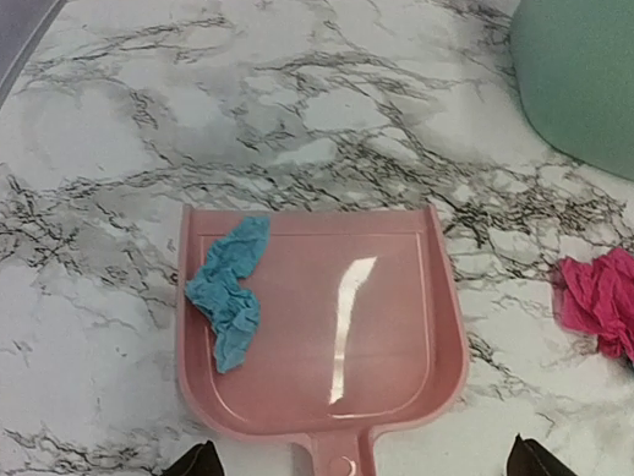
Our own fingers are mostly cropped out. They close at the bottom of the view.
> How far is the pink dustpan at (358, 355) laterally from where the fingertips are?
0.003 m left
> How far must I push the gripper forward so the fingertips line up with the pink dustpan?
(a) 0.028 m
(b) 0.055 m
(c) 0.014 m
(d) 0.110 m
(d) 0.110 m
